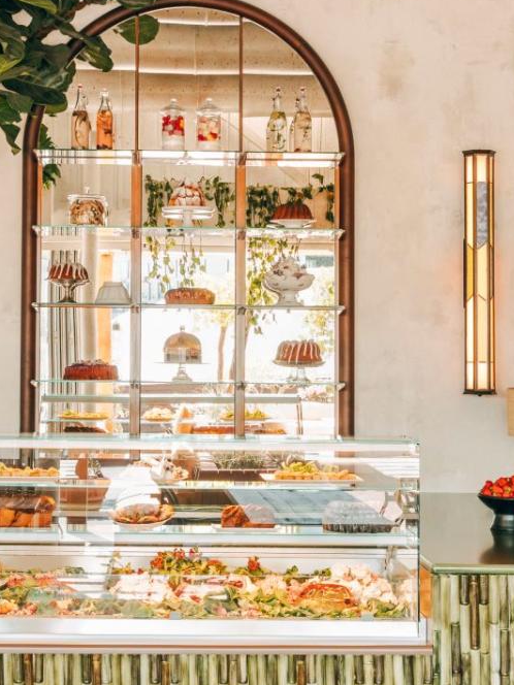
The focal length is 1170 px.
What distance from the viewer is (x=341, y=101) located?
543 cm

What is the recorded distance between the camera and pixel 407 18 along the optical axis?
5.44m

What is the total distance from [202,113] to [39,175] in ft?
2.69

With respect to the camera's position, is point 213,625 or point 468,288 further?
point 468,288

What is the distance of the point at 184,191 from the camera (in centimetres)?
539

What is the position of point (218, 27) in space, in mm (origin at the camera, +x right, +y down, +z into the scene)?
(-183, -1487, 5449)

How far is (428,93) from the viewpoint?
17.9 ft

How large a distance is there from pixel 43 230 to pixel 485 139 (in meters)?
2.12

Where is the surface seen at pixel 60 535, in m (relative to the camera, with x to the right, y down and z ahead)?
(-0.61, 0.60, 3.69)

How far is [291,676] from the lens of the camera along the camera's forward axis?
12.1ft

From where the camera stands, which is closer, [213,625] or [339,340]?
[213,625]

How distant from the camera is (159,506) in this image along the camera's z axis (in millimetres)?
3652

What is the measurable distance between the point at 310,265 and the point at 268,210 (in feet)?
1.06

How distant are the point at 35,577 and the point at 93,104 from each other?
252 cm

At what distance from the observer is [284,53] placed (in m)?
5.44

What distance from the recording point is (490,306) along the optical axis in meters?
5.37

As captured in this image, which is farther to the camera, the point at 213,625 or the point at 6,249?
the point at 6,249

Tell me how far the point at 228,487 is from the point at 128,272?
2.03 metres

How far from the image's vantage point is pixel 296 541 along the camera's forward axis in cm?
374

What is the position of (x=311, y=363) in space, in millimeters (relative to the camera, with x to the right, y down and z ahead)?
(252, 97, 5446)

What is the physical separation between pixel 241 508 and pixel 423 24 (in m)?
2.80
